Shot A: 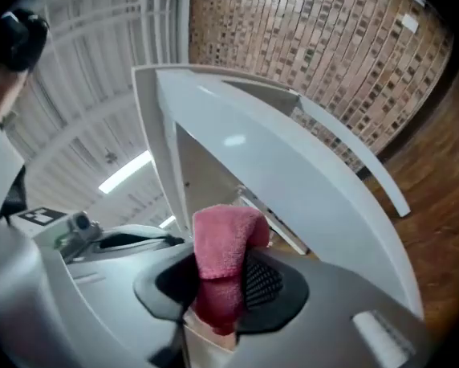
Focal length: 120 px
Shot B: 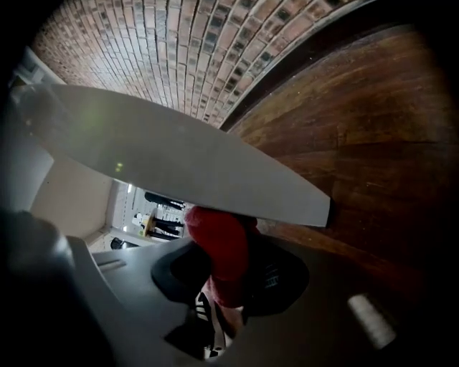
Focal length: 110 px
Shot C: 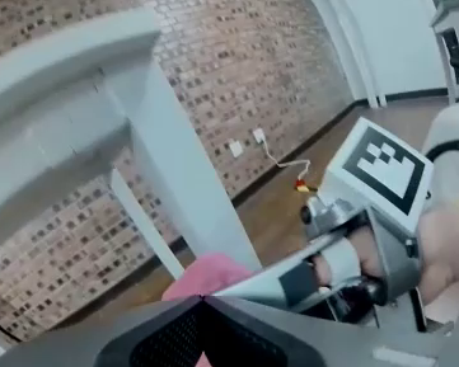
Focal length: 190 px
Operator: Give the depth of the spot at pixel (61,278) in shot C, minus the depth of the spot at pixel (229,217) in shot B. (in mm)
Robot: 731
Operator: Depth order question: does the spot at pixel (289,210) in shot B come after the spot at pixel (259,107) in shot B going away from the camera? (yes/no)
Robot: No
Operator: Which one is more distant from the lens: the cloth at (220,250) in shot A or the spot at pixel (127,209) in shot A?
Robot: spot at pixel (127,209) in shot A
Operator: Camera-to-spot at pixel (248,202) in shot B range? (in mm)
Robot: 92
